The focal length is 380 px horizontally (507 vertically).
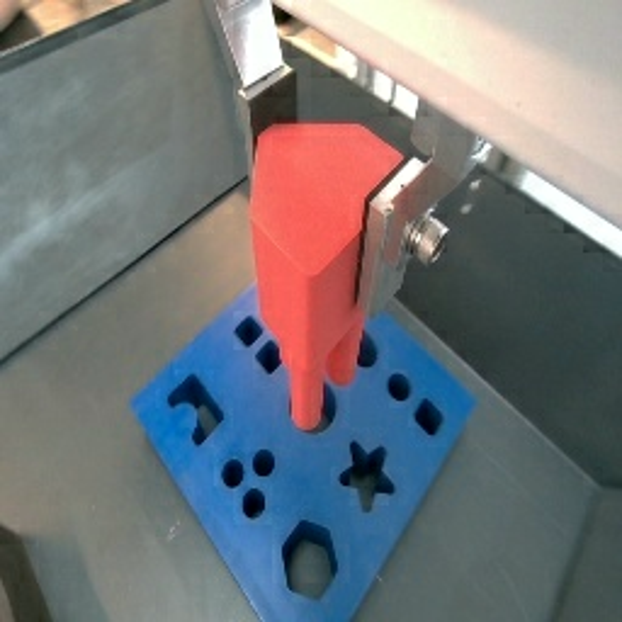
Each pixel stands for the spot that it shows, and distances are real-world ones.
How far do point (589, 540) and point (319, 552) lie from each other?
0.793 ft

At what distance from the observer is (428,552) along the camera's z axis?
0.337 m

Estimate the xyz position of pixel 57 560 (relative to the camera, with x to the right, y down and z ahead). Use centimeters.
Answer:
(-21.8, 16.5, 33.2)

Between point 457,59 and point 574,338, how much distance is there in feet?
1.137

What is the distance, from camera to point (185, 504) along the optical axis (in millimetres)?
355

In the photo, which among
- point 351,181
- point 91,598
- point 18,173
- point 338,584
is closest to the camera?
point 351,181

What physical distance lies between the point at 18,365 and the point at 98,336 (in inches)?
3.38

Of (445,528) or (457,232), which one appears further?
(457,232)

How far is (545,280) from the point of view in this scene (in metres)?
0.335

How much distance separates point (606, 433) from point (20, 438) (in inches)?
22.30

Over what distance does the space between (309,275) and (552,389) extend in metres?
0.360

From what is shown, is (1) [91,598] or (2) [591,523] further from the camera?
(2) [591,523]

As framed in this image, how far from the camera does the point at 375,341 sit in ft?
1.249

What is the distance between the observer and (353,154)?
0.128 m

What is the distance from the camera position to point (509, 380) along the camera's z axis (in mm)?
396

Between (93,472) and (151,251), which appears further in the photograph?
(151,251)

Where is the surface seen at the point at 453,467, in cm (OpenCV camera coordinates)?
(14.8, 11.6, 37.3)

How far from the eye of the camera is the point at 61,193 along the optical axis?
449mm

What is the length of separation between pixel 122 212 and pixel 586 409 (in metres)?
0.537

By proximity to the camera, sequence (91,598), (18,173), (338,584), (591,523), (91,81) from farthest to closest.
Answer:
1. (91,81)
2. (18,173)
3. (591,523)
4. (91,598)
5. (338,584)

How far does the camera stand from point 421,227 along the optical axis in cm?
11.3

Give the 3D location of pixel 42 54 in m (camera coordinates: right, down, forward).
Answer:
(-0.312, -0.230, 0.448)

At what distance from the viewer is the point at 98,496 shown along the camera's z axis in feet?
1.170
